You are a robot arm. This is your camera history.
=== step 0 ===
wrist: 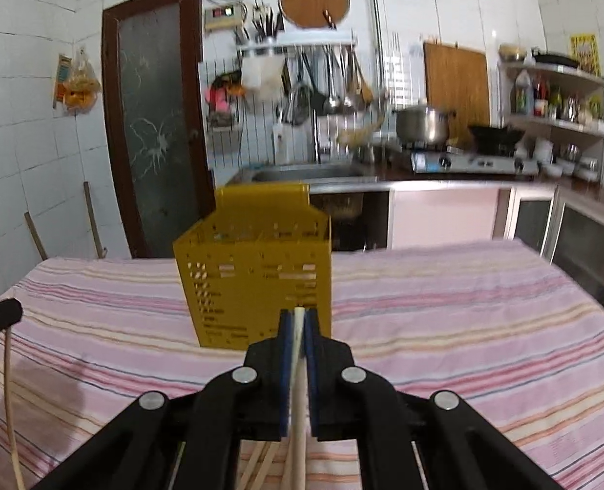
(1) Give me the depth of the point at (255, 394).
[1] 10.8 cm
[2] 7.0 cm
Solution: [2]
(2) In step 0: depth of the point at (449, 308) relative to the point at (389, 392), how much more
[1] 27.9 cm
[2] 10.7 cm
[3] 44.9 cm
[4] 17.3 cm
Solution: [1]
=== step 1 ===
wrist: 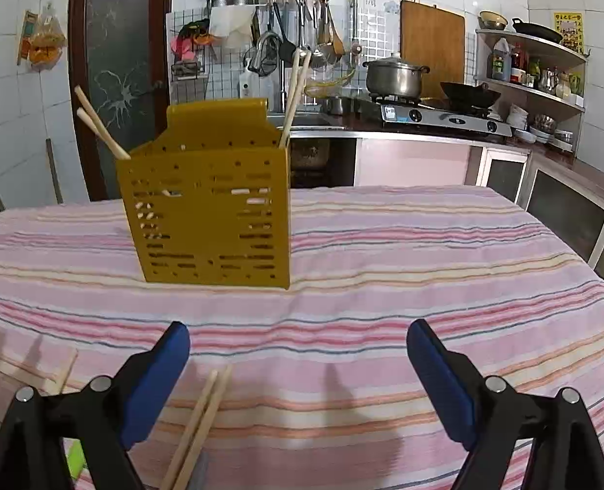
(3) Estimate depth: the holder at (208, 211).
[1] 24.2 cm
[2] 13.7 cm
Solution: [1]
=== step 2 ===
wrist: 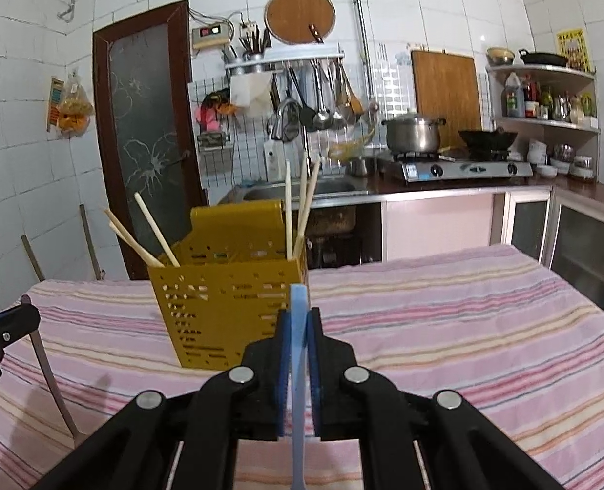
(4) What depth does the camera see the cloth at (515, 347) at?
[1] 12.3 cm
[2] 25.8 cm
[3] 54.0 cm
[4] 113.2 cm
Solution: [2]
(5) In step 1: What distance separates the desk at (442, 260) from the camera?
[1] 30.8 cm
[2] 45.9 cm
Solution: [1]
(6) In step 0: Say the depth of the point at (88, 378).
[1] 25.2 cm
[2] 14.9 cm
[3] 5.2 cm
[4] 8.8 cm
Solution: [1]
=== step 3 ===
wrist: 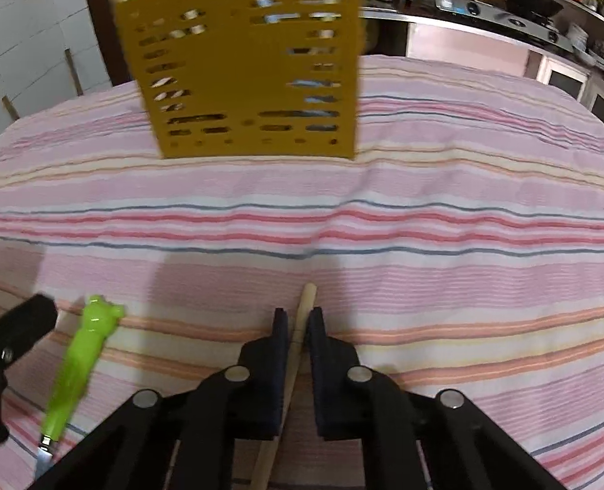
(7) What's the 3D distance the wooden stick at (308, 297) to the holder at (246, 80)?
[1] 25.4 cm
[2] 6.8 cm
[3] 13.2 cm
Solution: [3]
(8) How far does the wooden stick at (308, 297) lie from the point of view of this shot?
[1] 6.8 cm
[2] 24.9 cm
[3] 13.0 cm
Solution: [3]
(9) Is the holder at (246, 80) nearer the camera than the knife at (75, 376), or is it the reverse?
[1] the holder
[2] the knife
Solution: [2]
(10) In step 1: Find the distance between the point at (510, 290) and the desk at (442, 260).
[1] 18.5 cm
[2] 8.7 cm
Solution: [2]
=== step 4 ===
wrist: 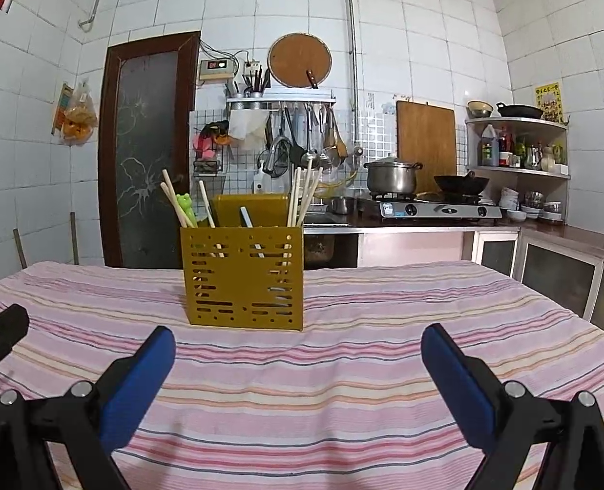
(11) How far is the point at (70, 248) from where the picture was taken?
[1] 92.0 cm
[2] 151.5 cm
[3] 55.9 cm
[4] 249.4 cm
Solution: [2]
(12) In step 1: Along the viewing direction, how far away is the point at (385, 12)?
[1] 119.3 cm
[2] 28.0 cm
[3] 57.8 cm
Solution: [1]
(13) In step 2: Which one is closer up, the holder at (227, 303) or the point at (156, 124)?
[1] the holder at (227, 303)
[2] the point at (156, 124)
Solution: [1]
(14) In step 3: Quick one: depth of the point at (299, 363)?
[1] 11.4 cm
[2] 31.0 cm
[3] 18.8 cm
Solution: [1]
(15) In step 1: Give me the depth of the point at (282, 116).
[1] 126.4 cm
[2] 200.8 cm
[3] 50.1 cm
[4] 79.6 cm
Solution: [1]
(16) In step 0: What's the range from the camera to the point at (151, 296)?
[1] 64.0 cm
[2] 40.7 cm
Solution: [2]
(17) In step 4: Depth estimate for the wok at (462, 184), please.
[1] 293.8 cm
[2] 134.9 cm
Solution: [2]
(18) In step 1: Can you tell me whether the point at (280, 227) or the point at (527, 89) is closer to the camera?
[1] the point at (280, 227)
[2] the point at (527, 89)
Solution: [1]
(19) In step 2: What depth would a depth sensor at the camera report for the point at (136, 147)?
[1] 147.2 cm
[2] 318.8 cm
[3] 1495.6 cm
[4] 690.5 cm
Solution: [1]
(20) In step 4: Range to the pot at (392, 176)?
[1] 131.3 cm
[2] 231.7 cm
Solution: [1]
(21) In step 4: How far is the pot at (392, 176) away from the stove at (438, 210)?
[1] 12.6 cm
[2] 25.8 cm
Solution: [2]
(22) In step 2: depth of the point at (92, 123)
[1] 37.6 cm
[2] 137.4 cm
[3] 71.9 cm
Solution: [2]
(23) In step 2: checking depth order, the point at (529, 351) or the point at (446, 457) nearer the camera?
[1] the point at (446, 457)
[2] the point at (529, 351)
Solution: [1]
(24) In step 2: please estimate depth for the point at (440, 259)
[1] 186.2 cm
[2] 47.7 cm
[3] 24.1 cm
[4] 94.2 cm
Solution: [2]
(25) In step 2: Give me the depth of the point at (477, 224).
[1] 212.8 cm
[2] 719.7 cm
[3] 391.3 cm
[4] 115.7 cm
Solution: [4]
